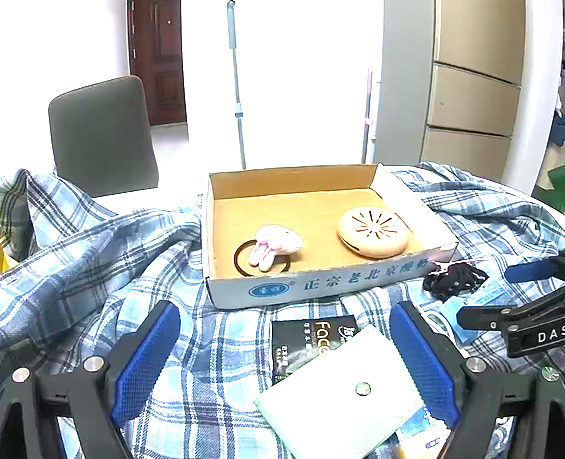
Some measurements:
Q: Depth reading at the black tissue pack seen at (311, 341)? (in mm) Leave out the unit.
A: 190
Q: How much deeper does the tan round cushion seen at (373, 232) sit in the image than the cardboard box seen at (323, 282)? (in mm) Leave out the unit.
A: 71
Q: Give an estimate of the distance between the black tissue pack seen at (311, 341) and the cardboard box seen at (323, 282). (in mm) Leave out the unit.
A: 59
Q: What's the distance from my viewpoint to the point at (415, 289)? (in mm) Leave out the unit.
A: 255
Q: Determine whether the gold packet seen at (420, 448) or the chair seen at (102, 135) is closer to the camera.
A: gold packet
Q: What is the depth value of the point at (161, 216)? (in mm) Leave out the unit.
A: 287
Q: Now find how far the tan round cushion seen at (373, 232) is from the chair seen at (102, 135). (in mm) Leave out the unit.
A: 919
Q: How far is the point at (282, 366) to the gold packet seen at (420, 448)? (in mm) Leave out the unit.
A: 106
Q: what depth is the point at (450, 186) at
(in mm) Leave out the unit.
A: 401
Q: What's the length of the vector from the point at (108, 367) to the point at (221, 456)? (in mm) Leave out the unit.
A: 122
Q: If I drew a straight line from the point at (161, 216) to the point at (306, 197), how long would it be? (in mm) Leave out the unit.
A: 191
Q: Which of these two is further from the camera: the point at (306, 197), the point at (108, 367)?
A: point at (306, 197)
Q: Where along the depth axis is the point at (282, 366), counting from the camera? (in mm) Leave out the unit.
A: 177
